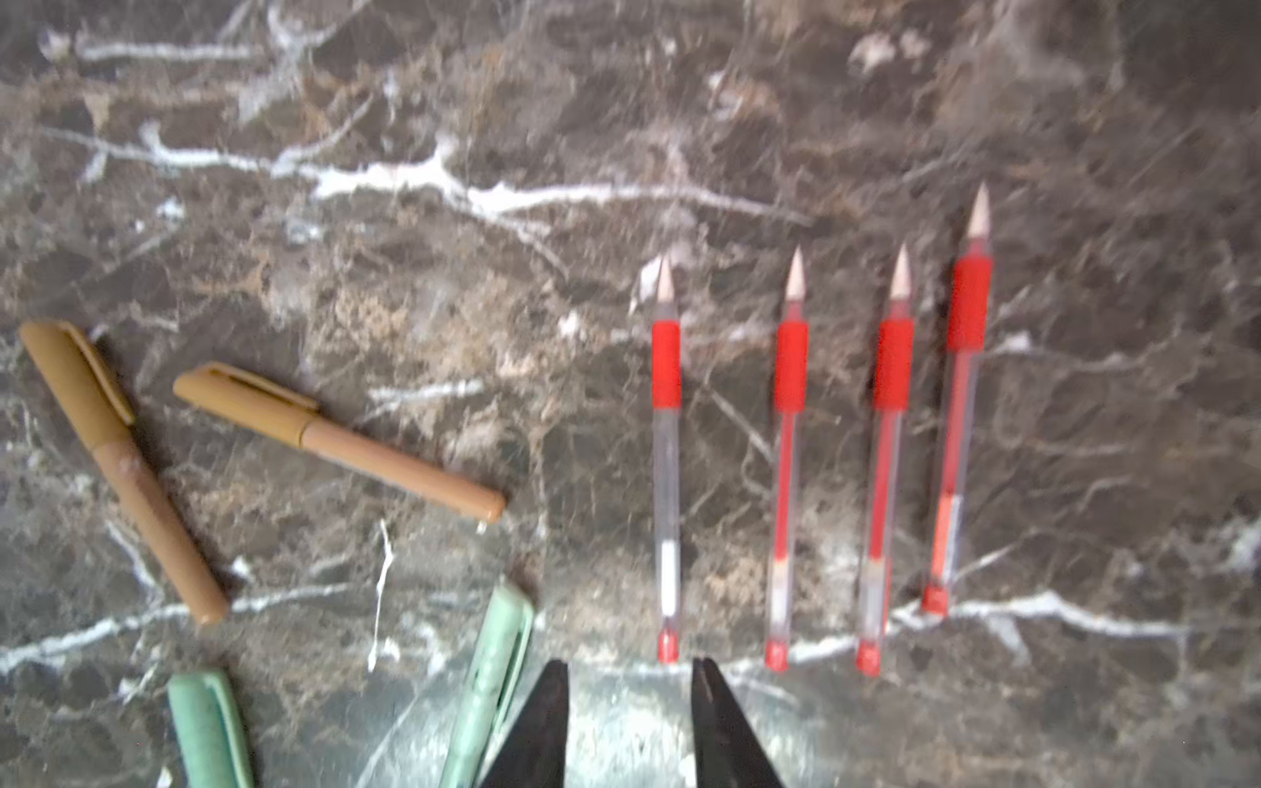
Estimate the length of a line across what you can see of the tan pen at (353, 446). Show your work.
Actual size ≈ 13.5 cm
Edge pixels: (187, 373), (501, 512)
Size in pixels = √((501 - 187)² + (512 - 373)²) = 343 px
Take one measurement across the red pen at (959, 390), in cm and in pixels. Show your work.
Actual size ≈ 13.8 cm
Edge pixels: (936, 614), (982, 185)
Size in pixels = √((982 - 936)² + (614 - 185)²) = 431 px
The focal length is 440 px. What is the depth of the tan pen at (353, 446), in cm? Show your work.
Distance = focal length × actual size / size in pixels = 440 × 13.5 / 343 = 17.3 cm
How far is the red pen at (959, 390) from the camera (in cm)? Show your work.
Distance = focal length × actual size / size in pixels = 440 × 13.8 / 431 = 14.1 cm
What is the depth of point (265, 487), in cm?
18.1
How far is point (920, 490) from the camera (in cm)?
15.8
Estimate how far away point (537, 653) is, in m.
0.169
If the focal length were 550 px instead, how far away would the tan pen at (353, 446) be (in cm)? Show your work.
Distance = focal length × actual size / size in pixels = 550 × 13.5 / 343 = 21.6 cm
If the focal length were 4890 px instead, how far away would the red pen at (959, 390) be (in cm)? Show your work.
Distance = focal length × actual size / size in pixels = 4890 × 13.8 / 431 = 156.6 cm
